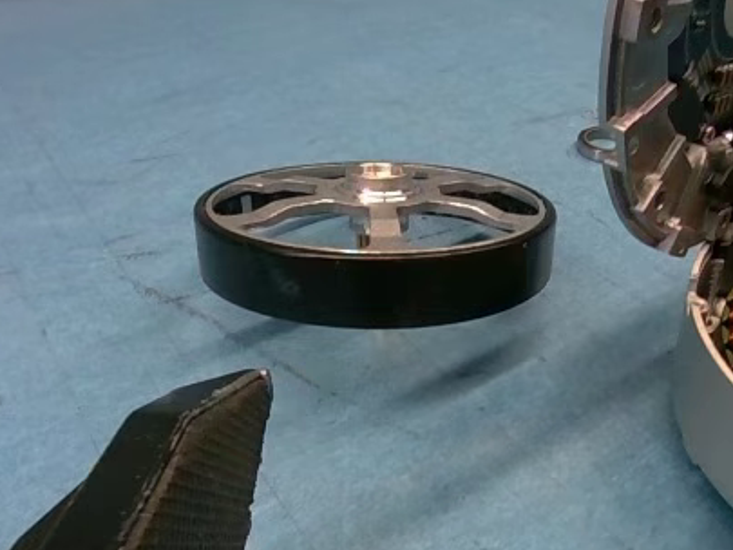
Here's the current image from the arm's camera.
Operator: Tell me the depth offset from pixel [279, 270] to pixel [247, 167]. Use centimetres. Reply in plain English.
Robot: The depth of pixel [247, 167] exceeds that of pixel [279, 270] by 10.8 cm.
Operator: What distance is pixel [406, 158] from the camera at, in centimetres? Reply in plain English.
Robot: Measured from the camera, pixel [406, 158] is 24.1 cm away.
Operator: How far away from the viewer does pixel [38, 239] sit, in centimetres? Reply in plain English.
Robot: From the viewpoint of this photo, pixel [38, 239] is 21.8 cm away.
